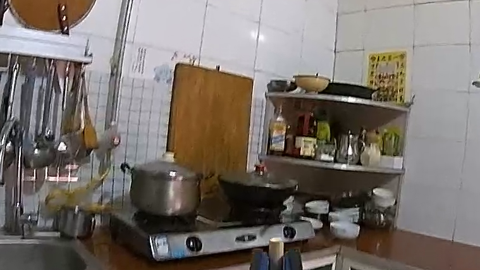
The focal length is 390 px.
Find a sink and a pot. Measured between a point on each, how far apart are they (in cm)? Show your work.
Sink: pixel (12, 262), depth ≈ 89.8 cm
Pot: pixel (167, 190), depth ≈ 121.2 cm
Offset across the image ≈ 44.3 cm
Depth offset = 121.2 - 89.8 = 31.4 cm
Distance = √(offset across the image² + depth offset²) = √(44.3² + 31.4²) = 54.3 cm
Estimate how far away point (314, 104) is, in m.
1.956
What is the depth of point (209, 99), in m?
1.720
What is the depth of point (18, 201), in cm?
112.1
